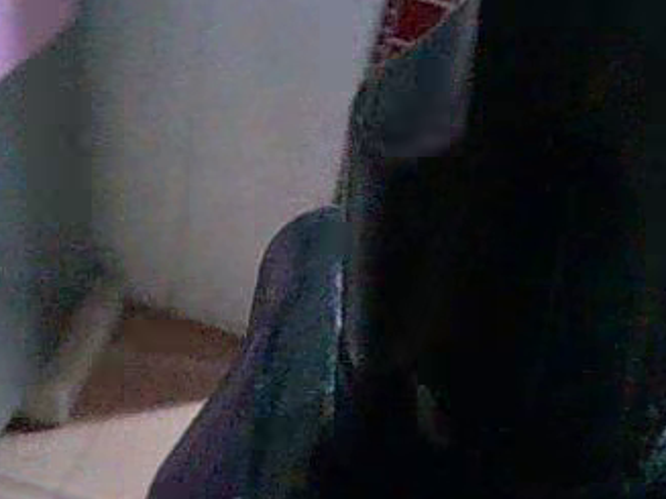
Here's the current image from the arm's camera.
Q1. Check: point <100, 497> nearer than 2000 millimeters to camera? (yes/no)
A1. yes

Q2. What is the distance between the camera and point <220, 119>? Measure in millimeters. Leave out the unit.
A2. 896

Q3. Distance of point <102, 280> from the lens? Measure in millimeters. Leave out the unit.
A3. 1036

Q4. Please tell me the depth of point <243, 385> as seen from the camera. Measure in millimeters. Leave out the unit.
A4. 65

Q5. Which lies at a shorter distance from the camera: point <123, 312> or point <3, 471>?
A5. point <3, 471>

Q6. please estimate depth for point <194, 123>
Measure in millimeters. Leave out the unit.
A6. 906

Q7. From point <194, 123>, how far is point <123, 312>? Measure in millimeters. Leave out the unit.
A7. 280

